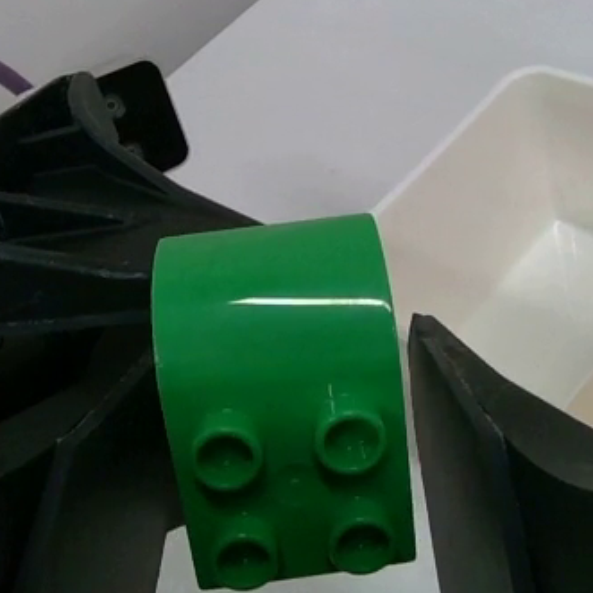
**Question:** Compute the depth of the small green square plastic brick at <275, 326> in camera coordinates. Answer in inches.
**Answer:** 3.7

